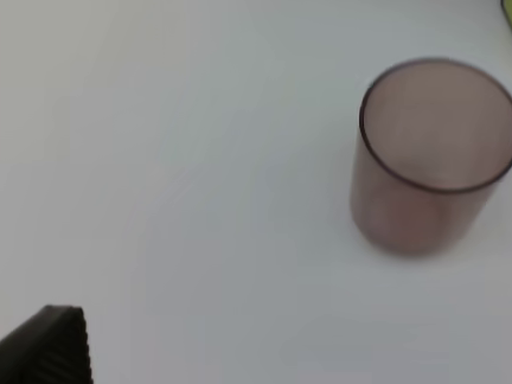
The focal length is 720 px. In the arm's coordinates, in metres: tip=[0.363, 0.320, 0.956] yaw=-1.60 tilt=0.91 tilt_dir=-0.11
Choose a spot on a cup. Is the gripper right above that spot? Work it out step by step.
Cup: pixel (436, 157)
Going straight down, the gripper lands: below the picture
Error right in the picture ≈ 0.086 m
Error up in the picture ≈ 0.141 m
Picture right, in the arm's axes = (cos(yaw), sin(yaw)) = (cos(-1.60), sin(-1.60)) = (-0.029, -1.000)
Picture up, in the arm's axes = (-sin(yaw), cos(yaw)) = (1.000, -0.029)
Move = error right × picture right + error up × picture up = 0.086 × (-0.029, -1.000) + 0.141 × (1.000, -0.029) = (0.139, -0.090) m
Goal = tip + move = (0.363, 0.320) + (0.139, -0.090) = (0.502, 0.230) m
Distance to move = √(0.139² + (-0.090)²) = 0.166 m
Lined up (within 0.02 m)? 0.166 ≥ 0.02, so no
